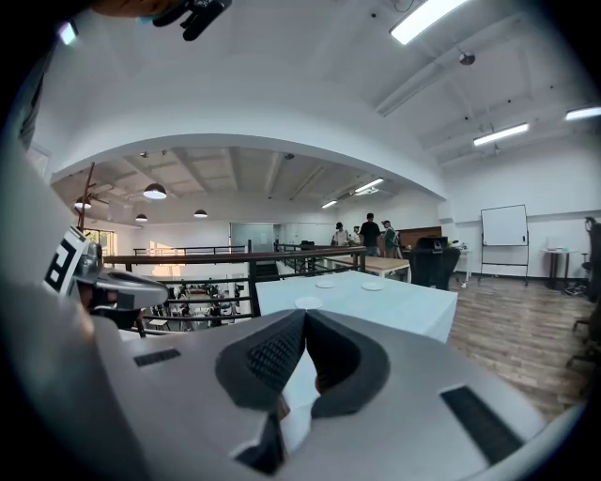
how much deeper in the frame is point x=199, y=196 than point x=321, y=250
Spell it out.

twelve feet

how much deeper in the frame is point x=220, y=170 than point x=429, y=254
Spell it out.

ten feet

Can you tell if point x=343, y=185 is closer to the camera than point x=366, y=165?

no

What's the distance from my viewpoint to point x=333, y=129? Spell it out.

five feet

